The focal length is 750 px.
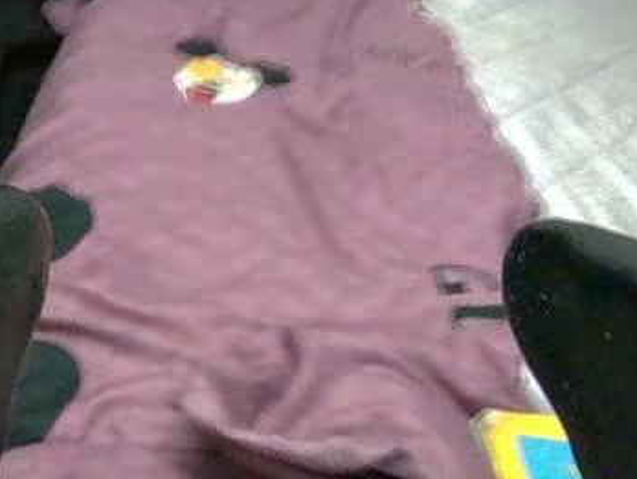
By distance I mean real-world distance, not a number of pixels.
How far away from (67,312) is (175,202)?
141mm

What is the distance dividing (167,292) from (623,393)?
0.377 meters

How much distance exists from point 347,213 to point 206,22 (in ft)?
1.210

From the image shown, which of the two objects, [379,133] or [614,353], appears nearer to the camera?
[614,353]

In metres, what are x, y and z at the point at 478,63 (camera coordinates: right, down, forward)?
(0.182, -0.206, 0.876)

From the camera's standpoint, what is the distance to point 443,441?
12.48 inches

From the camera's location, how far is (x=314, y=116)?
661 mm

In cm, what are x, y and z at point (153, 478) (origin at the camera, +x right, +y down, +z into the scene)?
(-7.0, 9.9, 30.9)

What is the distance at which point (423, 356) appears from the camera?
0.390 metres

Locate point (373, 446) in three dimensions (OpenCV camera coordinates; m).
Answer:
(0.019, 0.075, 0.278)

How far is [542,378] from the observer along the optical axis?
100 millimetres

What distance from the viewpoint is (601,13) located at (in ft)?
3.669

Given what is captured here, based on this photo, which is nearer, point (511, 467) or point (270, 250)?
point (511, 467)

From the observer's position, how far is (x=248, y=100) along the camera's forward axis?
67.5 centimetres

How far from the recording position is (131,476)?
308 mm

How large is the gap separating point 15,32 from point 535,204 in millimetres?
739

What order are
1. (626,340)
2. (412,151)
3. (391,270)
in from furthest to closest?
1. (412,151)
2. (391,270)
3. (626,340)

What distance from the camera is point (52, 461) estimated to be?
12.40 inches

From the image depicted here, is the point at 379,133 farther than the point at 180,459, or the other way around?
the point at 379,133

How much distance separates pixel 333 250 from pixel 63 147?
0.231m

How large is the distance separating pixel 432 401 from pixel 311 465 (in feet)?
0.291

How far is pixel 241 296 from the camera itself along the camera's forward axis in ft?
1.484

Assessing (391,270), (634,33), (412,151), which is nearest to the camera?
(391,270)
